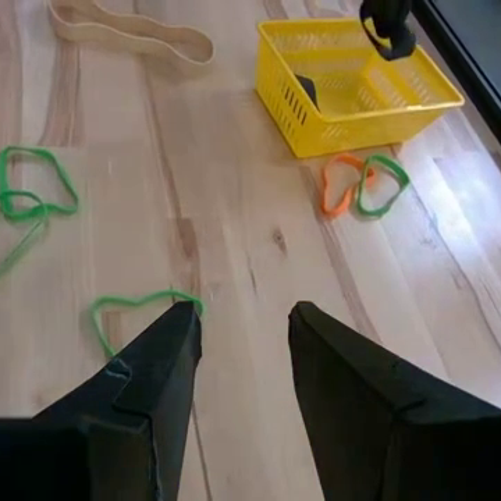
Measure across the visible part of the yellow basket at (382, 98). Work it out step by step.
Physical size ~ 16.4 cm
Edge pixels: (256, 90), (450, 83)
Size in pixels = sqrt((450 - 256)**2 + (90 - 83)**2) = 194 px
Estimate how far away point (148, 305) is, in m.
0.275
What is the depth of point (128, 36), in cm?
39.1
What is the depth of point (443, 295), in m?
0.334
